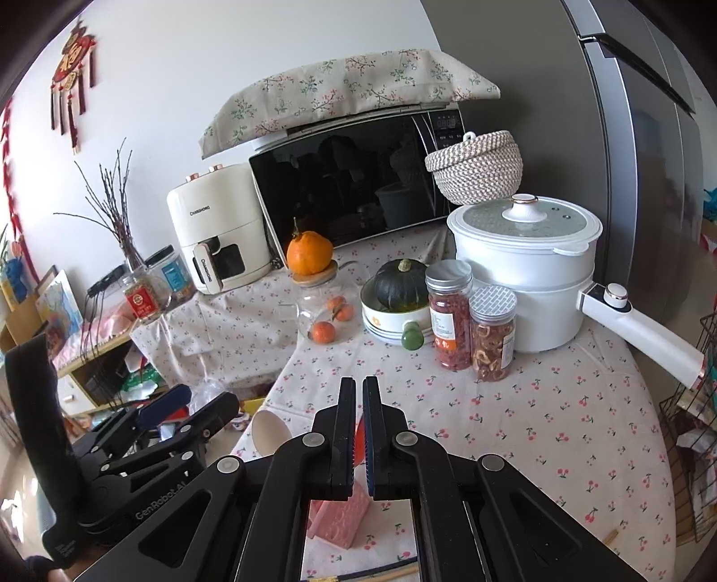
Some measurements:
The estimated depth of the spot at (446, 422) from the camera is 305 mm.
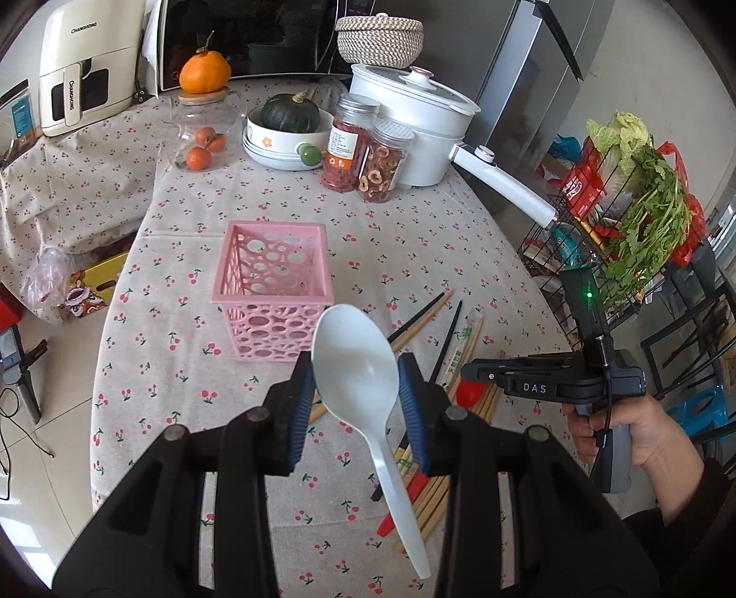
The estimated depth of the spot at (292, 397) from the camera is 86 mm.
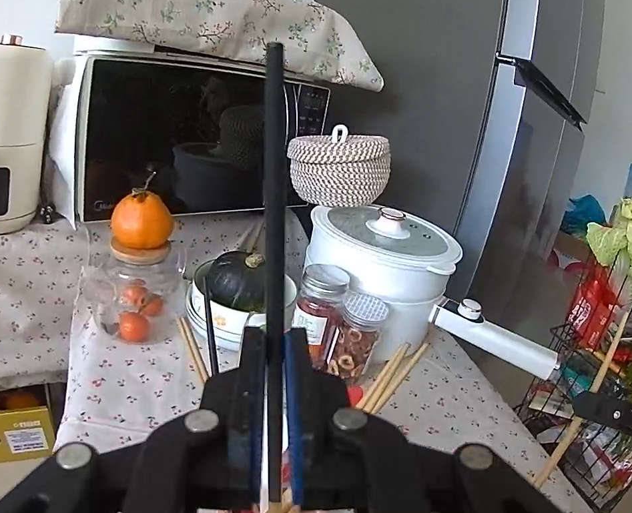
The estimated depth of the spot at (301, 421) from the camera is 79 mm.
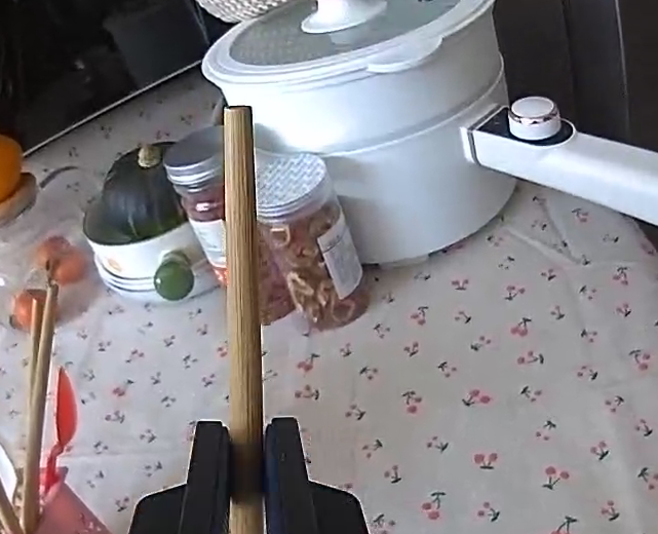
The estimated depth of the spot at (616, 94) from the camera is 568 mm.
